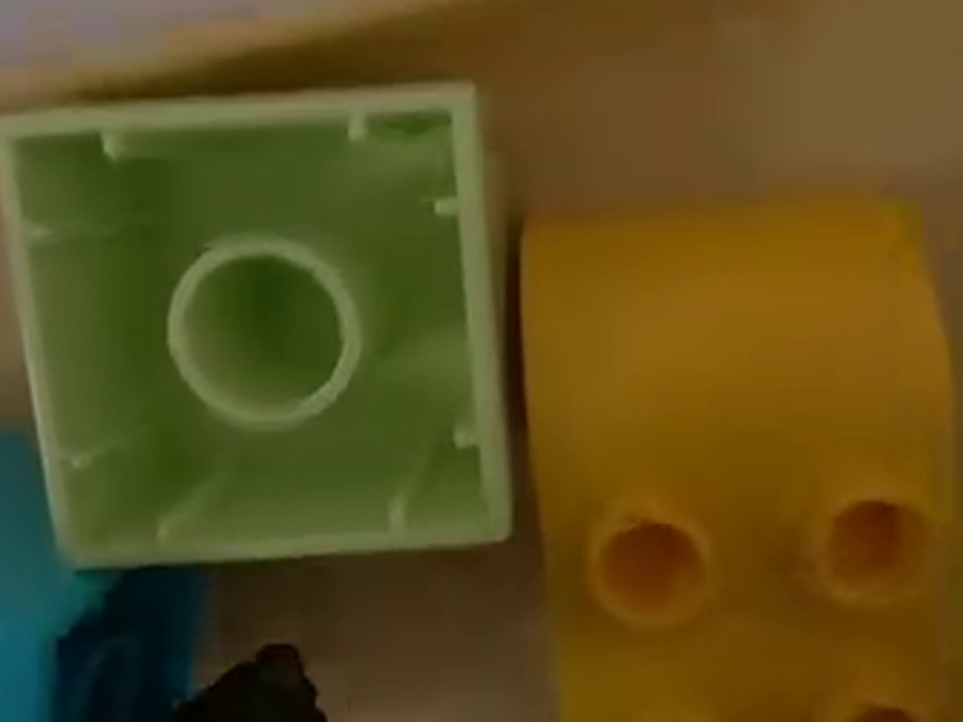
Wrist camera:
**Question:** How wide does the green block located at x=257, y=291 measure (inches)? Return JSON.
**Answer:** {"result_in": 1.3}

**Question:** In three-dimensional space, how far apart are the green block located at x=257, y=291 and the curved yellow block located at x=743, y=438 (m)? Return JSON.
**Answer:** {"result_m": 0.038}

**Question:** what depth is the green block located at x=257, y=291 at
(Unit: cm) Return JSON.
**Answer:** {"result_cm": 8.4}

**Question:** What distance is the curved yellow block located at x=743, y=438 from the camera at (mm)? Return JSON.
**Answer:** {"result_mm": 85}

